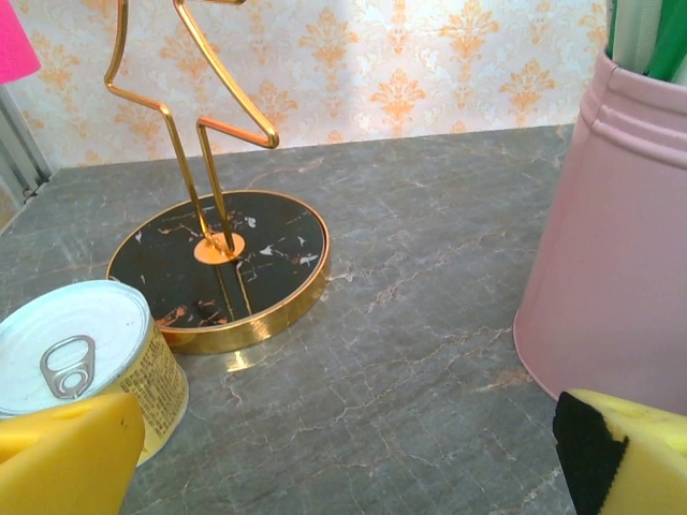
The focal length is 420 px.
Query: I'd like to know how much farther the spot at <161, 205> is than the tin can at <81, 359> from where the camera is. I need it in mm. Tell me briefly.
Result: 207 millimeters farther.
Query: I'd like to know how much farther the pink pot at <617, 259> is than the spot at <136, 405> from where the camera is. I need it in mm. Tell me briefly.
Result: 64 millimeters farther.
Query: I'd like to know how much farther the spot at <371, 349> is than the spot at <447, 422> from where the camera is. I need it in mm. Tell me briefly.
Result: 37 millimeters farther.
Query: I'd like to know how much farther the spot at <269, 270> is than the spot at <654, 397> from where the camera is. I need it in mm. Tell me briefly.
Result: 96 millimeters farther.
Query: How far away does the spot at <409, 313> sit from the point where this was shot, in mm? Tell me briefly.
Result: Roughly 268 millimeters from the viewpoint.
Query: distance from the pink pot at <617, 259> to the tin can at <81, 359>, in mm? Tell me briefly.
Result: Roughly 222 millimeters.
Query: how far away is the spot at <447, 422> from the spot at <161, 205>
I need it in mm. Tell me briefly.
Result: Roughly 309 millimeters in a straight line.
